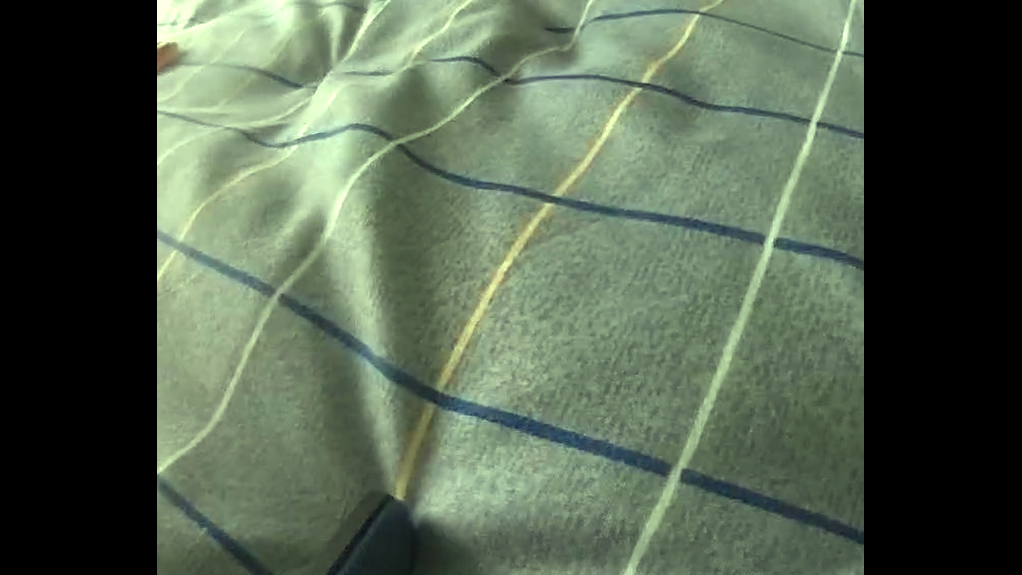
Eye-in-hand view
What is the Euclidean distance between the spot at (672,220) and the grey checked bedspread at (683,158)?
roughly 0.9 inches
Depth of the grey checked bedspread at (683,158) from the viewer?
5.7 inches from the camera.
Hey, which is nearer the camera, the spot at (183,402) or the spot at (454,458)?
Closer: the spot at (454,458)
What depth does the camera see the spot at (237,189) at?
The spot at (237,189) sits about 6.9 inches away.
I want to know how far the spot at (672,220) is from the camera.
5.1 inches.
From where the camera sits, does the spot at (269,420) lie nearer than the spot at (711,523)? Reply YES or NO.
NO
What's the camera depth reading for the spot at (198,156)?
I'd say 7.6 inches.
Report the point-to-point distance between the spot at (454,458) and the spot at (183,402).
Straight line: 2.6 inches.
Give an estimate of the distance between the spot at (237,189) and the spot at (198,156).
About 1.4 inches.
